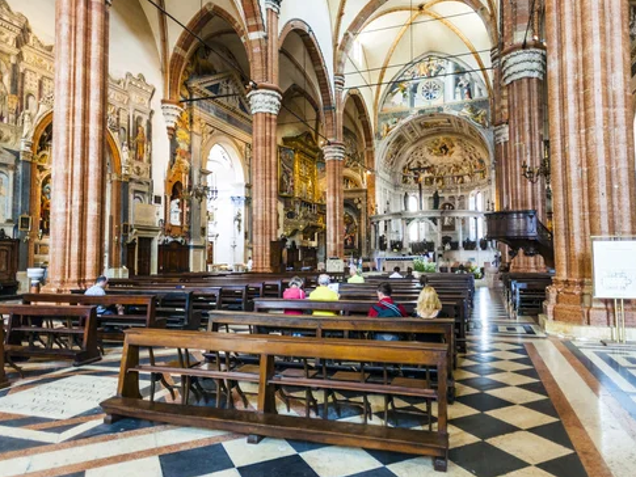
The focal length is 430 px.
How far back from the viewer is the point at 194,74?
20155 millimetres

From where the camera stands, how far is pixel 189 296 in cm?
686

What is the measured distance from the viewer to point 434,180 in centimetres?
3575

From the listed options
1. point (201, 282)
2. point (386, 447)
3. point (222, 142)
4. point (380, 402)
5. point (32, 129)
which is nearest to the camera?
point (386, 447)

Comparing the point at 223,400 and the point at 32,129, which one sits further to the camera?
the point at 32,129

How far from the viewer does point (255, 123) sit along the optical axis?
51.3ft

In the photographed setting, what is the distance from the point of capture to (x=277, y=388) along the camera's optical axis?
3.83 meters

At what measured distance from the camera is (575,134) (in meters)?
6.75

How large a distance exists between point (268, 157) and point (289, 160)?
11.8m

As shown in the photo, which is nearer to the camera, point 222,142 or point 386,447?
point 386,447

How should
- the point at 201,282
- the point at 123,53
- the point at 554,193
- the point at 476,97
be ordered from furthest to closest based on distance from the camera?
the point at 476,97 → the point at 123,53 → the point at 201,282 → the point at 554,193

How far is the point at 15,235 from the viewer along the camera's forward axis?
42.2 ft

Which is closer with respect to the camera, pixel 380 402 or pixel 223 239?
pixel 380 402

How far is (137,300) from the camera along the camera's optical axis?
5994mm

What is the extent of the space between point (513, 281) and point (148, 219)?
13828 millimetres

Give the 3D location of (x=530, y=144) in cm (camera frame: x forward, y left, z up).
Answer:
(1278, -640, 282)

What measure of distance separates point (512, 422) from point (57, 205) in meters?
8.31

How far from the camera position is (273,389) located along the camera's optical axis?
124 inches

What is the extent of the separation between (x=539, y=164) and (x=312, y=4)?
13435 millimetres

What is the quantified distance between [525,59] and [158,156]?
46.7 feet

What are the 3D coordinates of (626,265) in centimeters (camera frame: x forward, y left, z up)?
(596, -434, -38)

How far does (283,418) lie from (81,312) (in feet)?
10.6

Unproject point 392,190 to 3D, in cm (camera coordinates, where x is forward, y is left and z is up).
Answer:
(3431, -598, 382)
